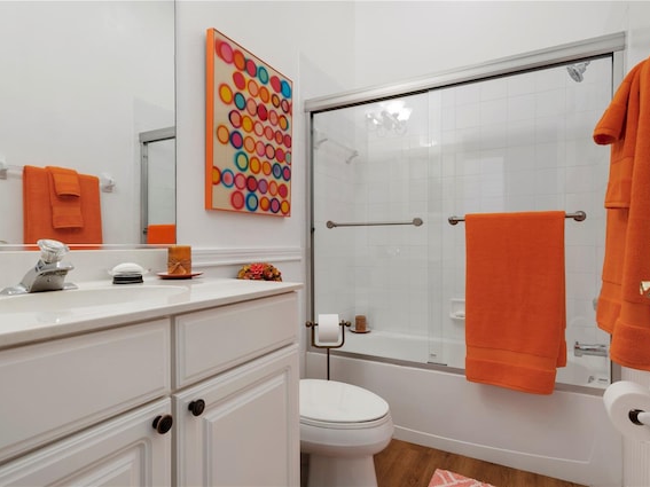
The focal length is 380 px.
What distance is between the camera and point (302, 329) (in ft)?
6.98

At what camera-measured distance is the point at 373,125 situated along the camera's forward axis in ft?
7.67

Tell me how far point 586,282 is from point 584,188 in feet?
1.44

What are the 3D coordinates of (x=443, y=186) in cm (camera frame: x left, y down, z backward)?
(-63, -31, -203)

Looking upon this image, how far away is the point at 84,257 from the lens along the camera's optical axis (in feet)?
3.55

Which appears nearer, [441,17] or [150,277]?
[150,277]

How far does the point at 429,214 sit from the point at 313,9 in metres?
1.42

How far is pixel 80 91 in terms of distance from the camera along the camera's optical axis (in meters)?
1.08

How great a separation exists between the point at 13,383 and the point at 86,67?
3.11ft

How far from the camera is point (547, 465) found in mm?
1570

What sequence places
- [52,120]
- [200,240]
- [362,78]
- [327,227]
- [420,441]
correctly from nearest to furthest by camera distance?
[52,120], [200,240], [420,441], [327,227], [362,78]

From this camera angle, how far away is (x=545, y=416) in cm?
158

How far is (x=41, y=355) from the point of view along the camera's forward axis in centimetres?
52

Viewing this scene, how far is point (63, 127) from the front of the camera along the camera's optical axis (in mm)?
1042

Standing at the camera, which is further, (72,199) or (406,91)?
(406,91)

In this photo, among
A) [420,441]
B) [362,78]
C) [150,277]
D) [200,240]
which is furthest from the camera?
[362,78]

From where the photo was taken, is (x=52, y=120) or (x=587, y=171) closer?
(x=52, y=120)

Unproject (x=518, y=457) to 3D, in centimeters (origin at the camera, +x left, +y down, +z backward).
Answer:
(-83, 92, -162)

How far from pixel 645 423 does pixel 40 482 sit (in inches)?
44.5

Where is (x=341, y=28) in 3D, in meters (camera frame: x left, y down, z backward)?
(-0.11, -1.48, -2.61)

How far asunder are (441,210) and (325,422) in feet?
4.02

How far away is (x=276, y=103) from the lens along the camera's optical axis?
6.07 feet

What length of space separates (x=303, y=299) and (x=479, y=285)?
94 cm
